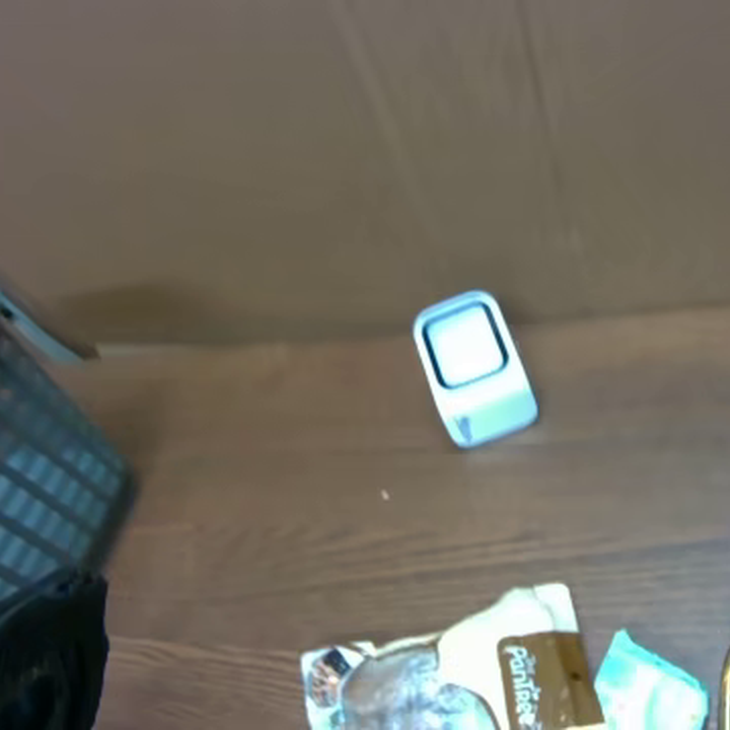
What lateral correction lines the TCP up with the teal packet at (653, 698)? Right by 5.3 inches.
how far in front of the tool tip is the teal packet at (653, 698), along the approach 9.4 inches.
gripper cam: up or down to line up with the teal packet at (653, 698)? Down.
